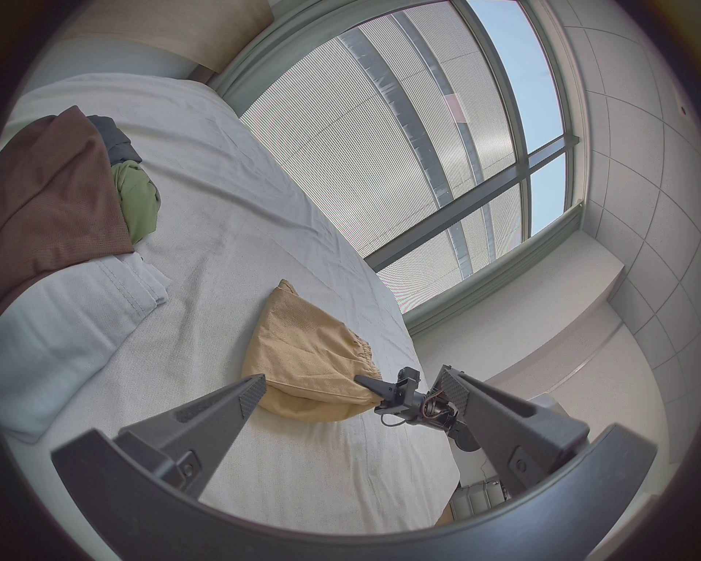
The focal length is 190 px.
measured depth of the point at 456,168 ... 113.8 cm
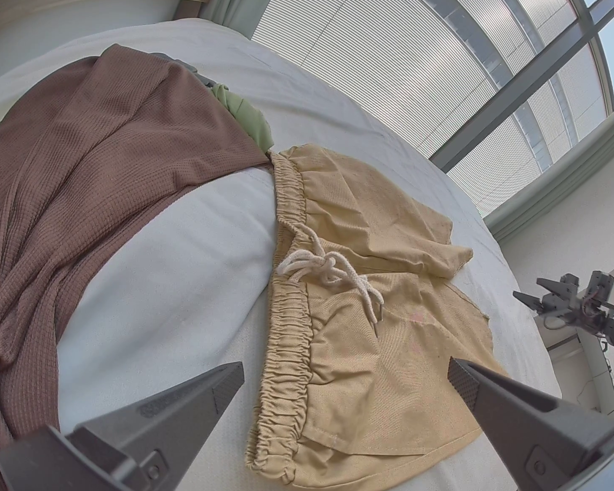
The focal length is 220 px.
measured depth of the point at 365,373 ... 14.4 cm
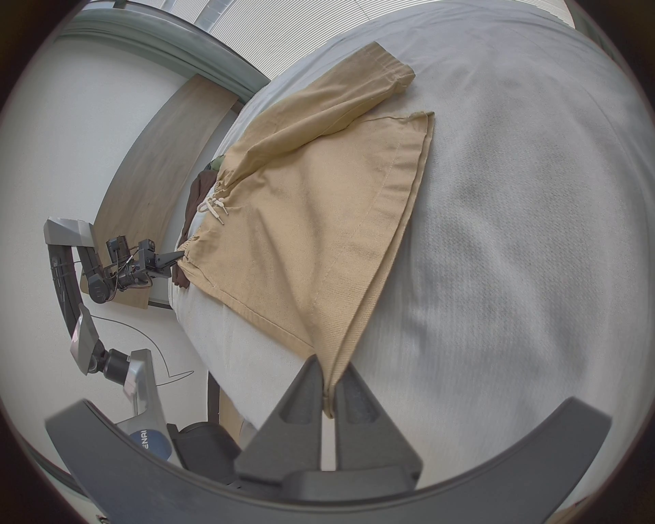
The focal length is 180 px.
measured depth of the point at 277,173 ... 22.7 cm
